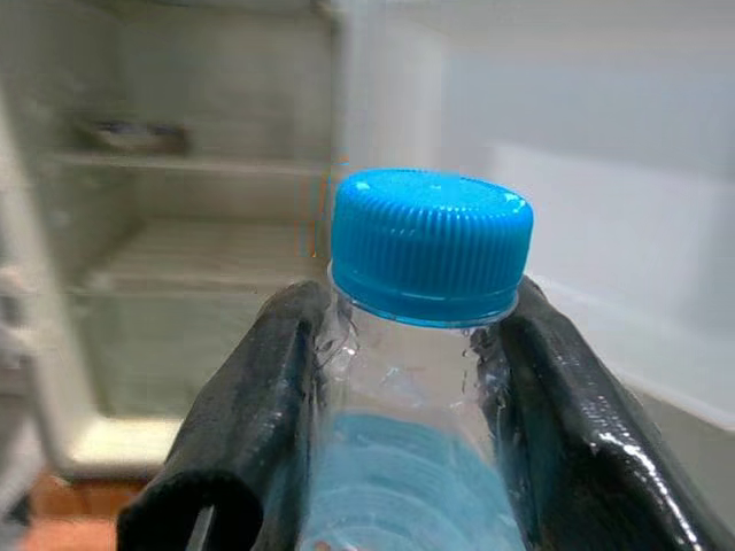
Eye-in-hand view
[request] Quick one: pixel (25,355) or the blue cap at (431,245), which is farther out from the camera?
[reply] Pixel (25,355).
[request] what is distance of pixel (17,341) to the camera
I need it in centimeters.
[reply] Roughly 55.1 cm.
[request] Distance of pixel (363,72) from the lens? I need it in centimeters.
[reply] Roughly 34.1 cm.
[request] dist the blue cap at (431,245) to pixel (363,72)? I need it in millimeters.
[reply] Roughly 312 mm.
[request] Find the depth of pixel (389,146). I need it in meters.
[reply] Roughly 0.367 m.
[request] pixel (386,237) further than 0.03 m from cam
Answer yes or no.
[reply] Yes.
